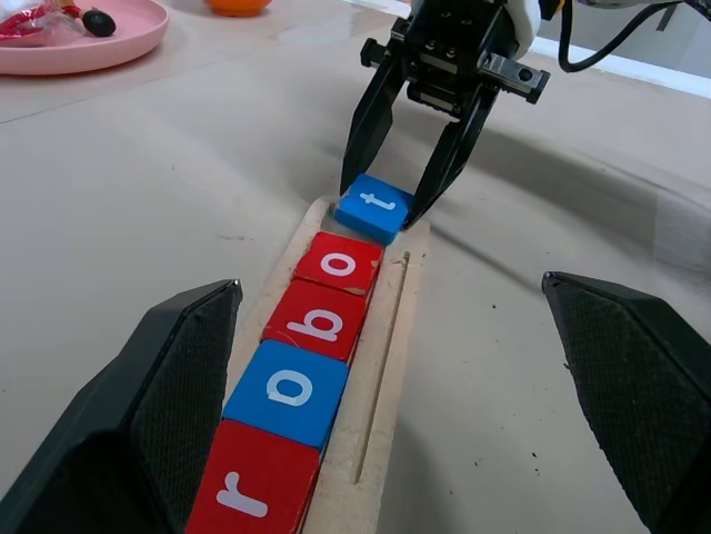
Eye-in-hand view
foreground pick, pixel (667, 495) vs the long pale-wood tray seen at (391, 333): Pixel (667, 495).
depth at pixel (116, 368): 6.4 cm.
closer to viewer pixel (272, 462) vs pixel (204, 401): Pixel (204, 401).
pixel (28, 398) z-depth: 13.2 cm.
pixel (291, 401) depth: 13.7 cm.
3D distance between the long pale-wood tray seen at (391, 333) and pixel (116, 368): 11.5 cm.
